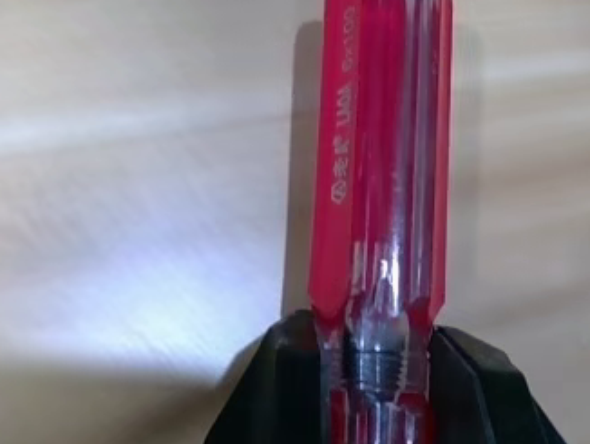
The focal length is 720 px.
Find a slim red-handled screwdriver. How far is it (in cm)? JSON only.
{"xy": [380, 178], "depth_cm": 10.8}
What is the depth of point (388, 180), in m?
0.11
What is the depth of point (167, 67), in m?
0.13
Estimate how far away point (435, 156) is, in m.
0.11
